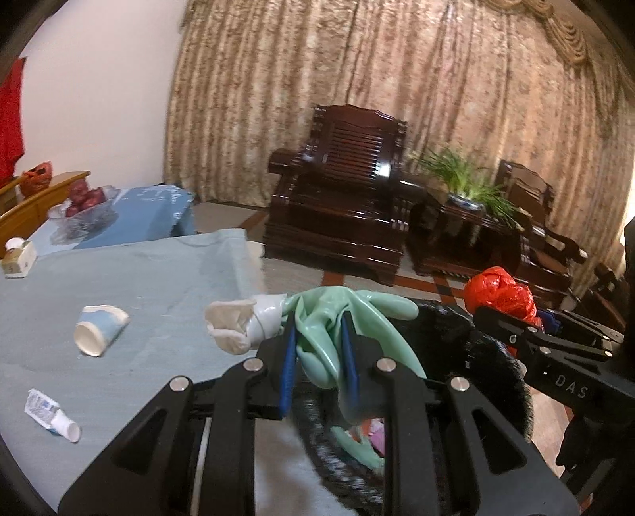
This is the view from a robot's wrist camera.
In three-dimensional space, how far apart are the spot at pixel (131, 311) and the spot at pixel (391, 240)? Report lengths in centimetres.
Estimated: 120.0 centimetres.

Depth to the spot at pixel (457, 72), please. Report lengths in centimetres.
Estimated at 129.0 centimetres.

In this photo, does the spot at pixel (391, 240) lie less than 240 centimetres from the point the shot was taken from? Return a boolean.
True

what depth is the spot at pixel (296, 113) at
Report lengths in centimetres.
Somewhere near 173.5 centimetres.

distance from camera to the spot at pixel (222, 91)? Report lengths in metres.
1.678 metres or so.

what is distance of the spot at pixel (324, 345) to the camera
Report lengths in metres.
About 0.096 metres.

